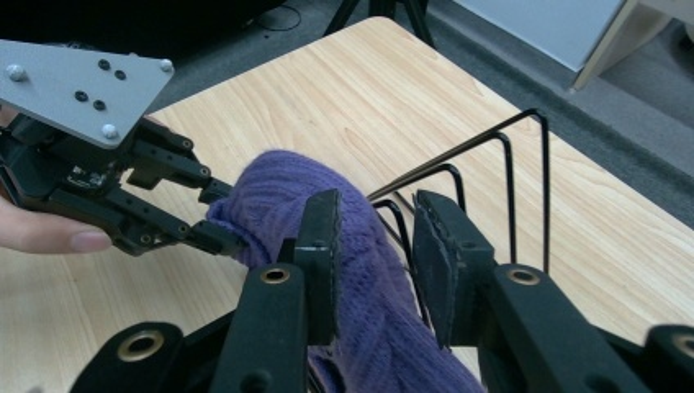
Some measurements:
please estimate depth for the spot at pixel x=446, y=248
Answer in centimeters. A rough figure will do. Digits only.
8
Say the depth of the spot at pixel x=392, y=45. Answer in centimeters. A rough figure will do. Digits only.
49
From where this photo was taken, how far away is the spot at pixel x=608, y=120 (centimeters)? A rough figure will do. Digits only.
120
